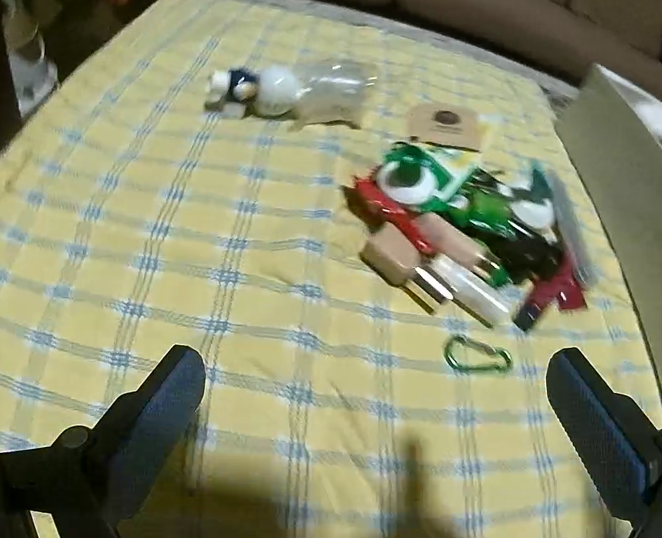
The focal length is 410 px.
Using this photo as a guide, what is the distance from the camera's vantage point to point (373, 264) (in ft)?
0.798

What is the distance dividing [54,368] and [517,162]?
0.398 meters

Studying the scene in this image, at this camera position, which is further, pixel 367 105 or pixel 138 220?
pixel 367 105

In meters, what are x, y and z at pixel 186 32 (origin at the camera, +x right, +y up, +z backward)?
(-0.158, 0.241, -0.362)

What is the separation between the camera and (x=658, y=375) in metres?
0.236

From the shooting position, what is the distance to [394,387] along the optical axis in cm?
20.6

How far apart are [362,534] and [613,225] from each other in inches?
13.07

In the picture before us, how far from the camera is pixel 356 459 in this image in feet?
0.588

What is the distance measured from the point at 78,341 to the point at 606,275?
37.4 cm

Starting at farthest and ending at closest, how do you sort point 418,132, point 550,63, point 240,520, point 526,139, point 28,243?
point 550,63, point 526,139, point 418,132, point 28,243, point 240,520

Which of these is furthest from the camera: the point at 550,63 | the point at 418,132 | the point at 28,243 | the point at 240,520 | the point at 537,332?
the point at 550,63

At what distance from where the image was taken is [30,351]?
0.553 feet

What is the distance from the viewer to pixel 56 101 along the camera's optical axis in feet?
0.851

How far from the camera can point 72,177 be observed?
0.229 metres

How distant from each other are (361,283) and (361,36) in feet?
1.125

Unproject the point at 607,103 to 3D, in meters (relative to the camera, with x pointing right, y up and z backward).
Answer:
(0.278, 0.165, -0.324)

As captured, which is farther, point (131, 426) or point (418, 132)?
point (418, 132)

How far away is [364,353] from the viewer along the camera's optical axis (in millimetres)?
211

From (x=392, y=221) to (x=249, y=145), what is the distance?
4.50 inches

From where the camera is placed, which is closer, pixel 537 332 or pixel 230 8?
pixel 537 332

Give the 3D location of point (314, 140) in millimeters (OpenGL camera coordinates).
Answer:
(-13, 93, -290)

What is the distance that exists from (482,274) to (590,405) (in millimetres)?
179

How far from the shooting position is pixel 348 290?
231 millimetres
